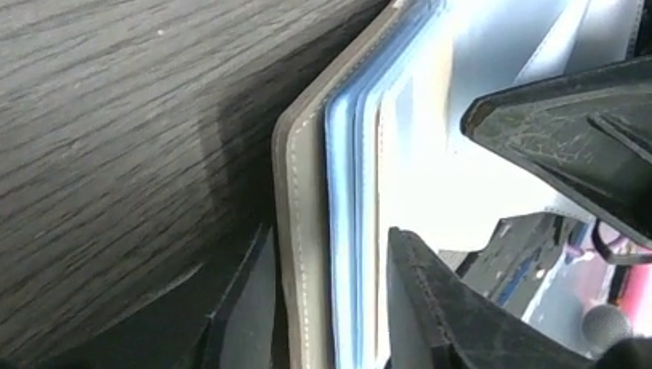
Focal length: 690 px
Q1. Looking at this photo, would you say the surface at (13, 44) is nearer to the camera than the surface at (120, 121)? Return a boolean.
A1. true

Q2. Depth reading at the surface at (494, 323)? (in inches) No need to be exact. Digits only.
A2. 4

Q3. Tell me the distance from the viewpoint to the surface at (396, 60). (in inches) No need to be exact. Digits only.
A3. 6

Q4. Could you estimate how far the surface at (313, 340) is from the camera? (in inches) No need to be exact. Digits only.
A4. 7

Q5. Could you estimate how far the surface at (346, 312) is from the camera? (in inches) No need to be exact. Digits only.
A5. 7

Q6. depth of the surface at (8, 243)
(in inches) No need to be exact. Digits only.
A6. 4

